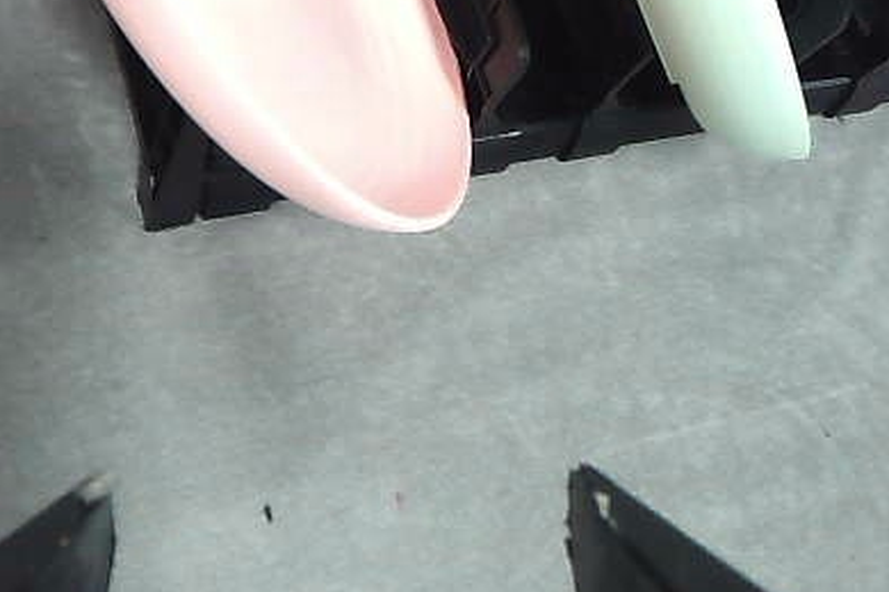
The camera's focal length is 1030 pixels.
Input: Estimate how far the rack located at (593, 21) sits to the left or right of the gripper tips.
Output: 8.5 cm to the right.
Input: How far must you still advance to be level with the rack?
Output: About 25.6 cm.
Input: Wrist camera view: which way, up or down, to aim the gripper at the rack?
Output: Up.
